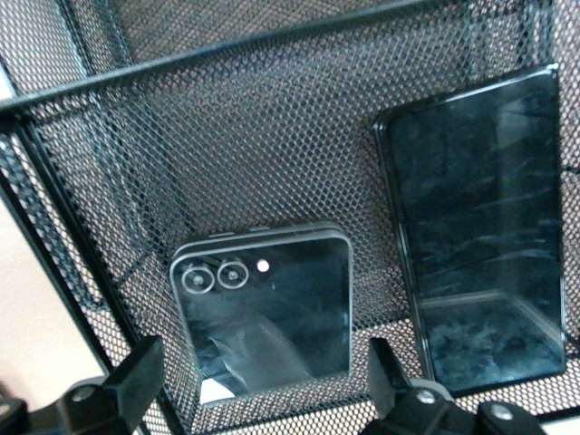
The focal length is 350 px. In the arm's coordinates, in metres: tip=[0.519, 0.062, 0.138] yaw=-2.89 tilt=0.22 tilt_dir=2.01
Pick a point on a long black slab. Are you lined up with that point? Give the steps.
Long black slab: at (480, 227)
Spot straight below the gripper: (269, 341)
Gap right in the image ~ 0.094 m
Gap up in the image ~ 0.056 m
Image right, in the arm's axes = (cos(yaw), sin(yaw)) = (cos(-2.89), sin(-2.89)) = (-0.969, -0.249)
Image up, in the arm's axes = (-sin(yaw), cos(yaw)) = (0.249, -0.969)
Move = gap right * image right + gap up * image up = 0.094 * (-0.969, -0.249) + 0.056 * (0.249, -0.969) = (-0.077, -0.078) m
Target = tip + move = (0.519, 0.062) + (-0.077, -0.078) = (0.442, -0.016) m
Length of the move = sqrt((-0.077)**2 + (-0.078)**2) = 0.110 m
Lined up (within 0.02 m)? 0.110 >= 0.02, so no
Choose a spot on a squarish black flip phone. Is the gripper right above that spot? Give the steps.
Squarish black flip phone: at (263, 313)
Spot straight below the gripper: (269, 341)
Gap right in the image ~ -0.003 m
Gap up in the image ~ 0.017 m
Image right, in the arm's axes = (cos(yaw), sin(yaw)) = (cos(-2.89), sin(-2.89)) = (-0.969, -0.249)
Image up, in the arm's axes = (-sin(yaw), cos(yaw)) = (0.249, -0.969)
Move = gap right * image right + gap up * image up = -0.003 * (-0.969, -0.249) + 0.017 * (0.249, -0.969) = (0.007, -0.016) m
Target = tip + move = (0.519, 0.062) + (0.007, -0.016) = (0.526, 0.046) m
Length of the move = sqrt(0.007**2 + (-0.016)**2) = 0.017 m
Lined up (within 0.02 m)? 0.017 < 0.02, so yes
